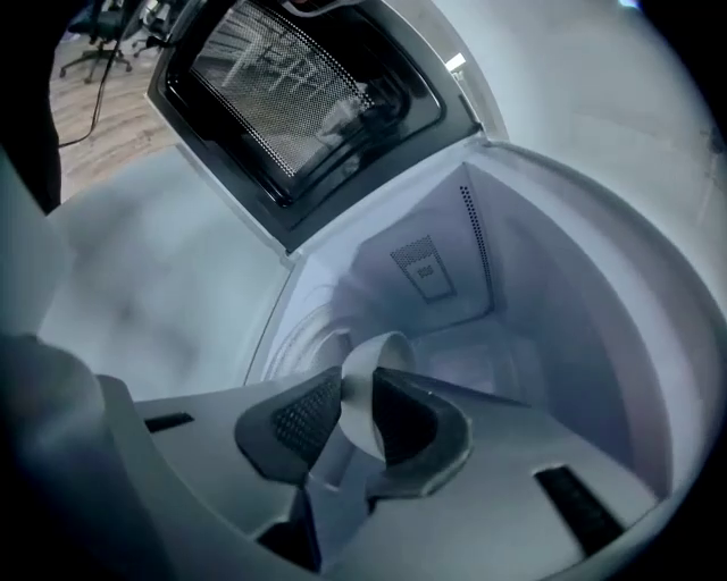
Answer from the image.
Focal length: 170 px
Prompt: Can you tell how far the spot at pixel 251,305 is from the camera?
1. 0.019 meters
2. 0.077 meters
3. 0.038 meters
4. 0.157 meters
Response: 4

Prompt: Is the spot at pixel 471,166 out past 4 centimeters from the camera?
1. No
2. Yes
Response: 2

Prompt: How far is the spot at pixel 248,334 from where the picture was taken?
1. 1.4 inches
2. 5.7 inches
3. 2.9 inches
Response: 2

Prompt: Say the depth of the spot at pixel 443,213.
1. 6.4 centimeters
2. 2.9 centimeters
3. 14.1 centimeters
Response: 3

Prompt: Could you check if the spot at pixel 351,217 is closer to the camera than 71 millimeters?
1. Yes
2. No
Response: 2

